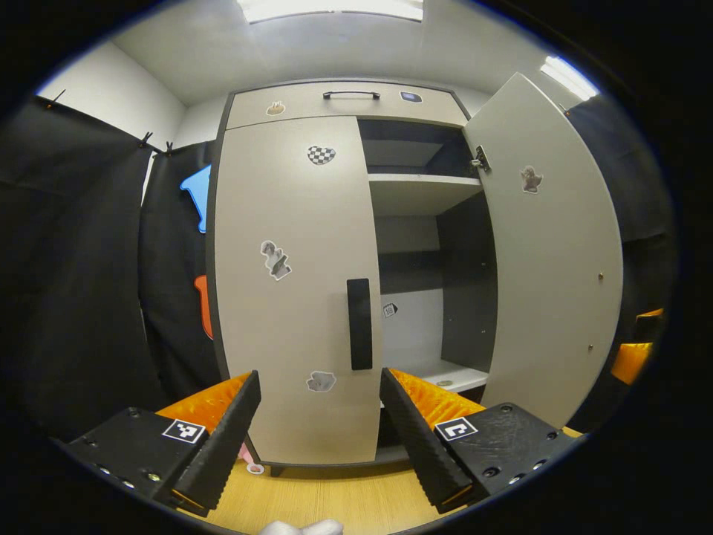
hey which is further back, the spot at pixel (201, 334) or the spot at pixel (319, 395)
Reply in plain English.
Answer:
Of the spot at pixel (201, 334) and the spot at pixel (319, 395), the one with the larger depth is the spot at pixel (201, 334).
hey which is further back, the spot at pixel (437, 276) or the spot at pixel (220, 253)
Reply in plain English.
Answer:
Of the spot at pixel (437, 276) and the spot at pixel (220, 253), the one with the larger depth is the spot at pixel (437, 276).
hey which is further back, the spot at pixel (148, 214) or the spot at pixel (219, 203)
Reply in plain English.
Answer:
Of the spot at pixel (148, 214) and the spot at pixel (219, 203), the one with the larger depth is the spot at pixel (148, 214).
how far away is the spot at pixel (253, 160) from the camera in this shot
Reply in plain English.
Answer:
Relative to the camera, the spot at pixel (253, 160) sits at a depth of 12.9 in.
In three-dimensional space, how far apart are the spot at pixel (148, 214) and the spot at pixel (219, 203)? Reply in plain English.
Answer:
A string stretched from the spot at pixel (148, 214) to the spot at pixel (219, 203) would measure 26.8 in.
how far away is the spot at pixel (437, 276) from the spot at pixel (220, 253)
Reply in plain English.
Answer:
The spot at pixel (437, 276) lies at a distance from the spot at pixel (220, 253) of about 21.6 in.
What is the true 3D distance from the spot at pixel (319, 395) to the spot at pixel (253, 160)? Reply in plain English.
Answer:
The real-world distance between the spot at pixel (319, 395) and the spot at pixel (253, 160) is approximately 17.9 in.
